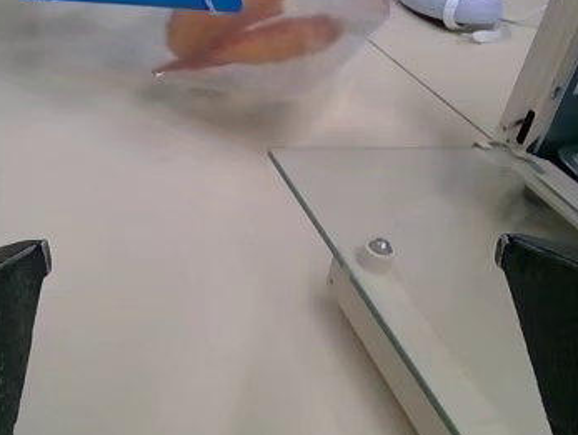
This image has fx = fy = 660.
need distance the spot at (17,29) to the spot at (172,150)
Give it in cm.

18 cm

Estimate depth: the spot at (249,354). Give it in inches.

10 in

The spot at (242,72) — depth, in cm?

35 cm

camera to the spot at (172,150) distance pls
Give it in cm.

35 cm

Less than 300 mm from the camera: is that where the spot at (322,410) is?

yes

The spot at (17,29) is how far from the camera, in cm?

44 cm

